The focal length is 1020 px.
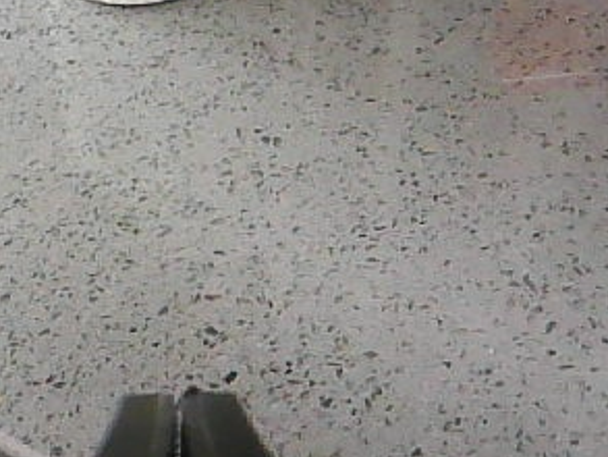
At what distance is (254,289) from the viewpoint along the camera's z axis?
0.904 ft

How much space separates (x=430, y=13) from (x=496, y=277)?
0.355ft

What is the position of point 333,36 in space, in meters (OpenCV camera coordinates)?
(0.009, -0.063, 0.339)

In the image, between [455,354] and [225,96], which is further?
[225,96]

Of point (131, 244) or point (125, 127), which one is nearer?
point (131, 244)

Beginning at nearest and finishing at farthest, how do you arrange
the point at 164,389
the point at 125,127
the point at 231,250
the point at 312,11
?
the point at 164,389, the point at 231,250, the point at 125,127, the point at 312,11

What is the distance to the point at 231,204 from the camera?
0.294 m

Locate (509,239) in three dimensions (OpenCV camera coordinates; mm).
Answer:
(55, 3, 288)

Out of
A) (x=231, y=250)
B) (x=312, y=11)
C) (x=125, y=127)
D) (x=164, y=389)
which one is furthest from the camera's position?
(x=312, y=11)

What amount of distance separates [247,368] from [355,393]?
0.090ft

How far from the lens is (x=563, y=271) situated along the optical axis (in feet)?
0.926

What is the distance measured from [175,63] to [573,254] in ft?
0.445

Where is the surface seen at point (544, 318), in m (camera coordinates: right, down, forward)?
(0.061, 0.023, 0.272)

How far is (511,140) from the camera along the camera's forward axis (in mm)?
312

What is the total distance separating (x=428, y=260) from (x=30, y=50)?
15.0 cm

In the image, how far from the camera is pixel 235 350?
0.263m

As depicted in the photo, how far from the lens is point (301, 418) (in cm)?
25.2

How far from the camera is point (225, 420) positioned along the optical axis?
4.13 inches

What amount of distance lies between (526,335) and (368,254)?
0.046 meters

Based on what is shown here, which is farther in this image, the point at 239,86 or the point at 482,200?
the point at 239,86

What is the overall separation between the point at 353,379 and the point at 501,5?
0.153m

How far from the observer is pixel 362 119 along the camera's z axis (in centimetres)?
31.6

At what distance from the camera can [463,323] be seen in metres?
0.271
